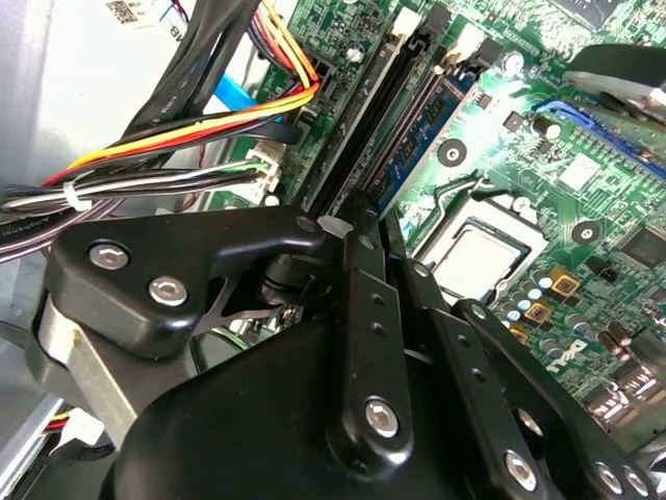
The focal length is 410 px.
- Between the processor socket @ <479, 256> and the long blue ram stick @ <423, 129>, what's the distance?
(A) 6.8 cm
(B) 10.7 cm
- A
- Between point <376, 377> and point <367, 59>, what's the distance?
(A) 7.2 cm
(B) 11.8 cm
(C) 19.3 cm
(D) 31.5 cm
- B
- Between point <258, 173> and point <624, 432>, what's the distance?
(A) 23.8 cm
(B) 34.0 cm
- A
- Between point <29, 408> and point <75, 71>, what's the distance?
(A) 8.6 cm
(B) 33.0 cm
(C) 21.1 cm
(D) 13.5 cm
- D
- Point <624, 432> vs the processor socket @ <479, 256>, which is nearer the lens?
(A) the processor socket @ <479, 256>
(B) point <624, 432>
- A
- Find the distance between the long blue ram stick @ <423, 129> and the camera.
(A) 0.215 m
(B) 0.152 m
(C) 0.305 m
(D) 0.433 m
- B
